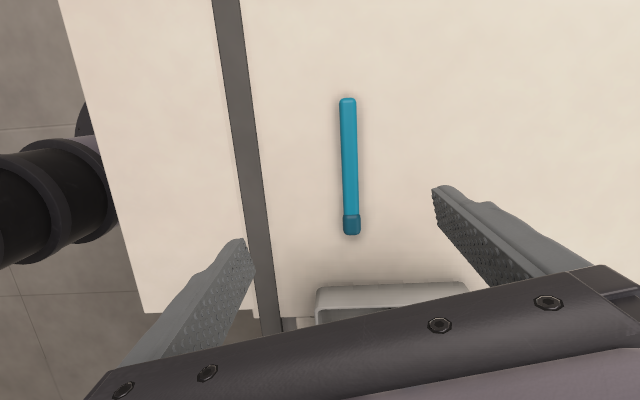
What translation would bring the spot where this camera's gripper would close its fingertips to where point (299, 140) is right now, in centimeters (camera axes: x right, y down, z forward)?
(-2.7, -6.5, 6.2)

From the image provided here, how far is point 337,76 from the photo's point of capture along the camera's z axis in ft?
0.758

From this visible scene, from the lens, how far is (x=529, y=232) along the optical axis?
105 millimetres

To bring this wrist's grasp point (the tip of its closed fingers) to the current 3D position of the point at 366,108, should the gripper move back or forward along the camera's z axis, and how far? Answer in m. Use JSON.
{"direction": "forward", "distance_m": 0.052}

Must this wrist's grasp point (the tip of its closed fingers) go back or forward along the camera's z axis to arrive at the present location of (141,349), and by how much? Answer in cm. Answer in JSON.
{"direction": "back", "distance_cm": 8.0}

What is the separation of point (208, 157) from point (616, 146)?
31.2 centimetres

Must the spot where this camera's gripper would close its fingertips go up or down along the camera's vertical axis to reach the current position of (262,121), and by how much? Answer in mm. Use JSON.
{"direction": "up", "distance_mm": 79}

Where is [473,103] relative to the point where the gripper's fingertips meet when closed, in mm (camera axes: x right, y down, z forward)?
(102, -90, 48)

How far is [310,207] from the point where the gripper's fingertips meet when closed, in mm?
80

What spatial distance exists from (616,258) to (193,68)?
37.1 centimetres

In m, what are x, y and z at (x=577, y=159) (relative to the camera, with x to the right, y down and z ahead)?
(0.196, -0.031, 0.240)

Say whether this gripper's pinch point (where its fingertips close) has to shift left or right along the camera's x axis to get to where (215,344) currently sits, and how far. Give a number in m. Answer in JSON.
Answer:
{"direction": "left", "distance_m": 0.054}

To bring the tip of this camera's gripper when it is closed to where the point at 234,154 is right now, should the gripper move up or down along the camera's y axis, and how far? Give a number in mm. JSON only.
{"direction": "up", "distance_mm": 55}

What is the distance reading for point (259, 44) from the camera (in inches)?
8.96

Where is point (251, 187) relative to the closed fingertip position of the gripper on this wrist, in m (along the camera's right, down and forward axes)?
(-0.067, -0.029, 0.072)

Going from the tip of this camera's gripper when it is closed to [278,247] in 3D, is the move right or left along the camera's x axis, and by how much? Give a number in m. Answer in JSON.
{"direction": "left", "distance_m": 0.047}

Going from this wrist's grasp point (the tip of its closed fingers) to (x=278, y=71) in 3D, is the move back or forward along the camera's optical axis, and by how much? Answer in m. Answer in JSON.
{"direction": "forward", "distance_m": 0.048}

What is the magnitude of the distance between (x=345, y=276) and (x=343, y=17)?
20.4cm

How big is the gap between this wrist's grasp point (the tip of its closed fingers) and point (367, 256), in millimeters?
97

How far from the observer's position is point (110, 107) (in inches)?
9.67
